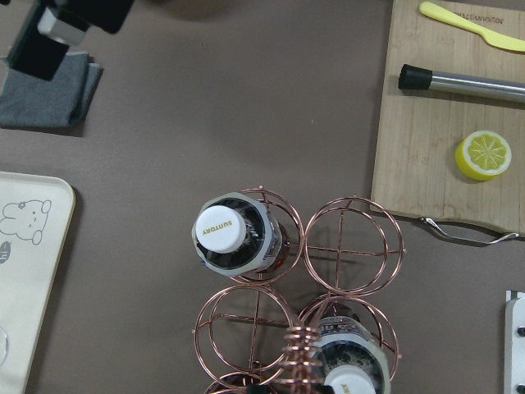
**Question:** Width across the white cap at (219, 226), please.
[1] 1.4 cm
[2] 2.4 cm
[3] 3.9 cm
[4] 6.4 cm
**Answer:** 3

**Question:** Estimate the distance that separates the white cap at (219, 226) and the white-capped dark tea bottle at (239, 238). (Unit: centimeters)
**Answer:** 1.8 cm

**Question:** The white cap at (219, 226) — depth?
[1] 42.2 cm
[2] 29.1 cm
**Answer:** 2

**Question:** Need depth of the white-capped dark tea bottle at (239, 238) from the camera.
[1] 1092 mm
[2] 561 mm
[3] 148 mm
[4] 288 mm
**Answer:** 4

